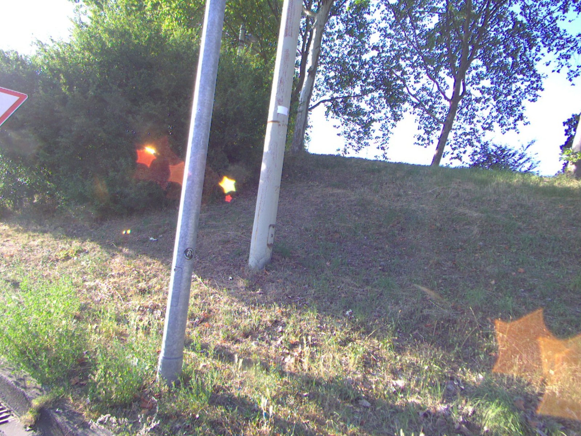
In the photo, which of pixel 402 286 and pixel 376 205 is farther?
pixel 376 205

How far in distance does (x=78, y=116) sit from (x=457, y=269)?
345 inches

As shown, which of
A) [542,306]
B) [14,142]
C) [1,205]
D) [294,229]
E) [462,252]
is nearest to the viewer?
[542,306]

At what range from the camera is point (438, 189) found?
987 cm

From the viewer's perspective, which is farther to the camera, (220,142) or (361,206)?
(220,142)

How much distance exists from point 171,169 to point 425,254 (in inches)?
243

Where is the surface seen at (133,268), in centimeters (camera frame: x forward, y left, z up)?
(590, 262, -81)

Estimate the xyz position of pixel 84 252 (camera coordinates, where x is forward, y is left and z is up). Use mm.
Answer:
(6872, 4028, -644)

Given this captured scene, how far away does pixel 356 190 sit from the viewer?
1013cm

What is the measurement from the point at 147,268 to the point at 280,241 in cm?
237

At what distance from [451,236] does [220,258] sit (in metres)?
4.56

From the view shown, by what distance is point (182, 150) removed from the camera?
9420mm

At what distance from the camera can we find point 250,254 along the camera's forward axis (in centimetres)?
569

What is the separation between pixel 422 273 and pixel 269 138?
3133 millimetres

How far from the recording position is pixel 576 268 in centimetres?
575

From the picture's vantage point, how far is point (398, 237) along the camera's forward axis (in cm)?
704

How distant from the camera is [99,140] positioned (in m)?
9.02

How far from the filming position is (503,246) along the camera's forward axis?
665 centimetres

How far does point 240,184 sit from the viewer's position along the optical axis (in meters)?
10.5

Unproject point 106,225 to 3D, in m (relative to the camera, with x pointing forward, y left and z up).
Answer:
(8.24, 4.29, -0.16)

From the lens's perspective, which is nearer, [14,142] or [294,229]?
[294,229]

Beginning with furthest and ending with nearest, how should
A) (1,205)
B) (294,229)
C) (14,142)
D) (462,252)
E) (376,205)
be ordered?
(1,205), (14,142), (376,205), (294,229), (462,252)

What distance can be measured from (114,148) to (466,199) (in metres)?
8.89
